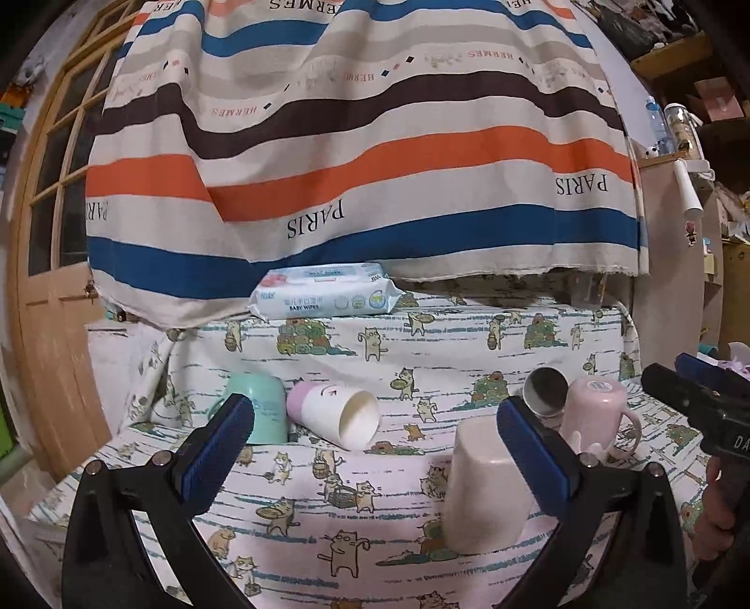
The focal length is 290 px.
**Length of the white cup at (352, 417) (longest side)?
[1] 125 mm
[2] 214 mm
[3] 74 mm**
1

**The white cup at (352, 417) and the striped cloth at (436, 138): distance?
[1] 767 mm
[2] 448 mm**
2

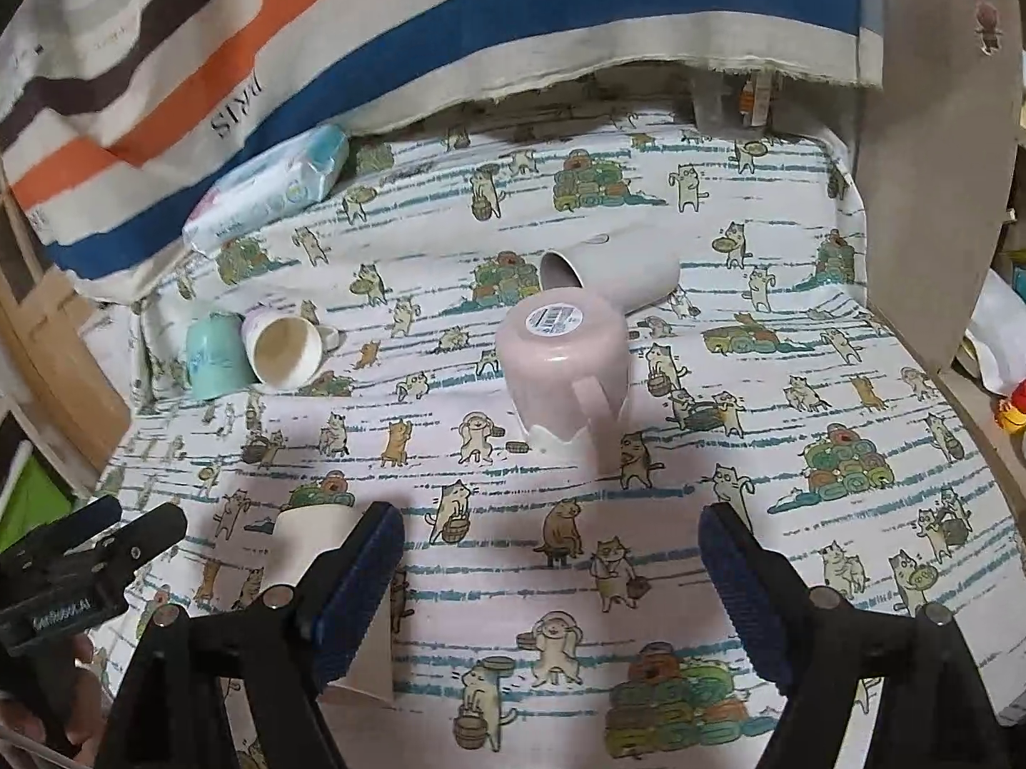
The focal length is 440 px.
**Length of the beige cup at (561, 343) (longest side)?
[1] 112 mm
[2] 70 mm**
1

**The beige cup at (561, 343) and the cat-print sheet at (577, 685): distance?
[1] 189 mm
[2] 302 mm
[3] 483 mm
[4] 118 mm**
1

